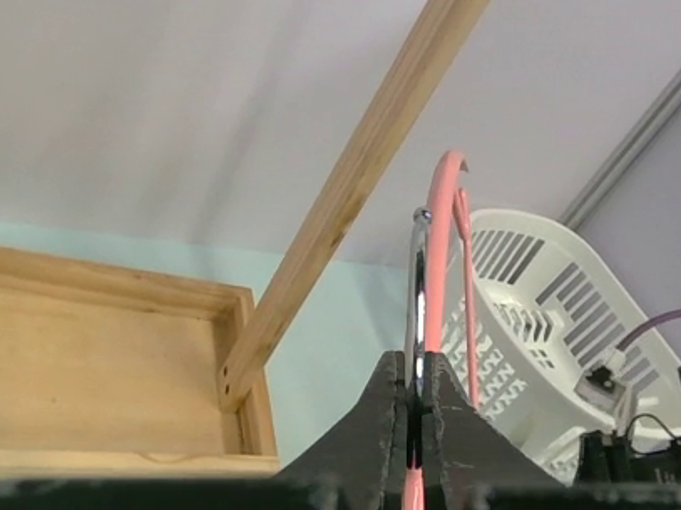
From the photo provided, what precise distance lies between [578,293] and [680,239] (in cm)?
18.2

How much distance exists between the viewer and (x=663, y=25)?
2.725 feet

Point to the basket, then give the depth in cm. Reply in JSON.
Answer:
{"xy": [534, 316], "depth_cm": 104.8}

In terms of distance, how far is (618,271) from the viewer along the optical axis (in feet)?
3.251

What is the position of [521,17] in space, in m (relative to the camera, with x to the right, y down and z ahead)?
(0.213, -0.280, 0.762)

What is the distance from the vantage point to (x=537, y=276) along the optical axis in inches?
41.81

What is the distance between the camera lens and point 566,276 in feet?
3.412

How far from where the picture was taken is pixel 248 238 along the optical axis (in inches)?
34.75

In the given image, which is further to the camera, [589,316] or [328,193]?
[589,316]

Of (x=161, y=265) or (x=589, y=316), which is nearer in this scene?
(x=161, y=265)

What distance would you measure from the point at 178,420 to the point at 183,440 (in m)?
0.022

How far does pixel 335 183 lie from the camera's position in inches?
21.06

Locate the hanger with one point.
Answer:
(450, 201)

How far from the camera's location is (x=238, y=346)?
2.182ft

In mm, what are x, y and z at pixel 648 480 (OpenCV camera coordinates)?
(233, 171, 462)

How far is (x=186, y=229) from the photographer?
841mm

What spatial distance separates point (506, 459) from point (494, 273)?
100.4 centimetres

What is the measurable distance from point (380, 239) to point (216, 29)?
0.403 meters

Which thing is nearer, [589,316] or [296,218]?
[296,218]
